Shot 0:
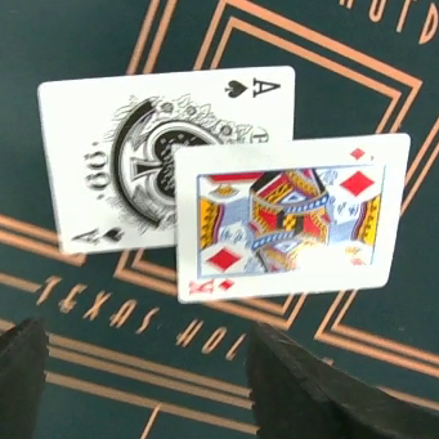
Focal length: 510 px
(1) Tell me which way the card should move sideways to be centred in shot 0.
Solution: Left.
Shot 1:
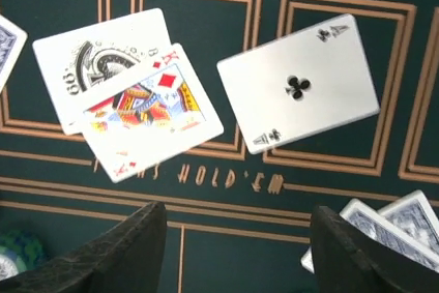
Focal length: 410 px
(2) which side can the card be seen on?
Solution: Right.
